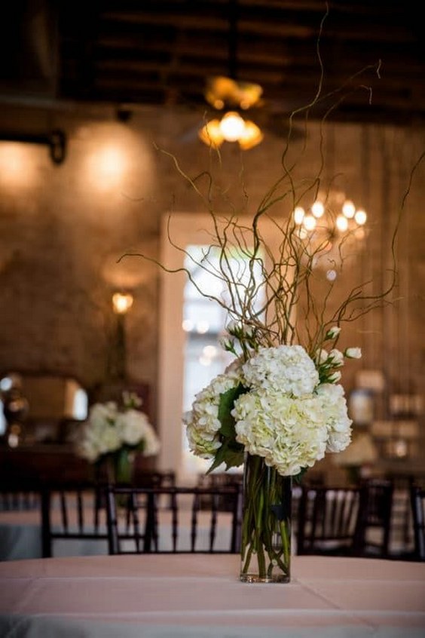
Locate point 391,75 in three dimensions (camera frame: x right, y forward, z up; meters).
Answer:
(1.81, 10.15, 2.46)

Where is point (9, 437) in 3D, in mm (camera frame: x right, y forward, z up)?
(-2052, 10133, -1199)

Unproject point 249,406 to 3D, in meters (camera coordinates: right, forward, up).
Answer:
(0.07, 2.00, -0.17)

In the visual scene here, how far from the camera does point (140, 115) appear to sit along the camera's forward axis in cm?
1129

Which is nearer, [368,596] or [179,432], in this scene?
[368,596]

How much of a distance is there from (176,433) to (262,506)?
872 cm

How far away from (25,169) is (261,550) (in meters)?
9.38

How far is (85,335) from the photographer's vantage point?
10.8m

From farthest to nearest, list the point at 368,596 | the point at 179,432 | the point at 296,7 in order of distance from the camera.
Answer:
the point at 179,432 → the point at 296,7 → the point at 368,596

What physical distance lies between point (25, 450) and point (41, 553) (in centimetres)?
597

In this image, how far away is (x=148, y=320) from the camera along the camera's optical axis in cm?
1086

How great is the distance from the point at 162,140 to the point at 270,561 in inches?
374

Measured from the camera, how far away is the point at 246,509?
2.06 m

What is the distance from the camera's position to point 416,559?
299 cm

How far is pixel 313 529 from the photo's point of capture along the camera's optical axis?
11.3 feet

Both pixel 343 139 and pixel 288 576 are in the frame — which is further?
pixel 343 139

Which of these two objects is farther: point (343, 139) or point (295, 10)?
point (343, 139)

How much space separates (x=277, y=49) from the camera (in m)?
9.77

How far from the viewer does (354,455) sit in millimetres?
7055

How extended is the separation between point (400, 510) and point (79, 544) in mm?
5213

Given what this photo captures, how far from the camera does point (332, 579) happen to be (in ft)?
6.97

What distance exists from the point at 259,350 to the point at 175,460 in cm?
873

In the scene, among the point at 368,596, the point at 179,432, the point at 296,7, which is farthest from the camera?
the point at 179,432
